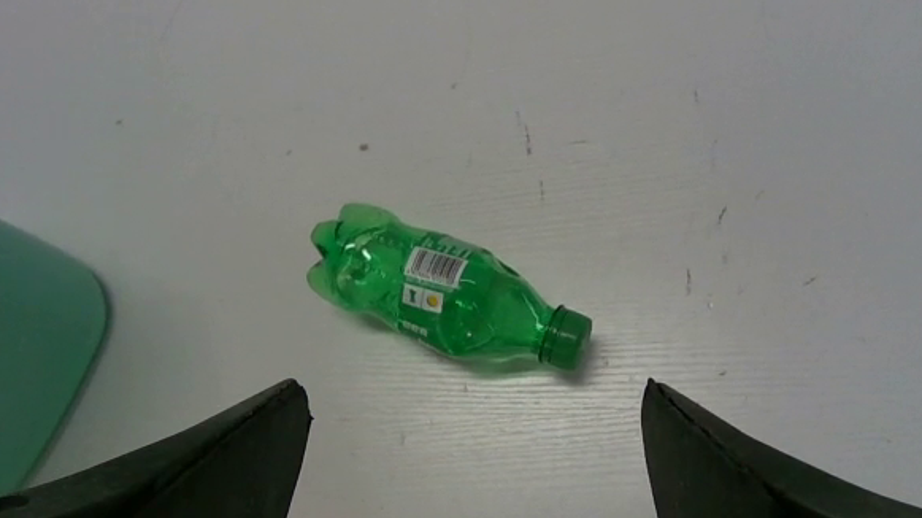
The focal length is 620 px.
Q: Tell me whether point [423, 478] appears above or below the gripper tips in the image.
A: below
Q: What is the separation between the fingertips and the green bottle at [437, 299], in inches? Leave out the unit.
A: 6.7
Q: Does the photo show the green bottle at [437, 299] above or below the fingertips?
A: above
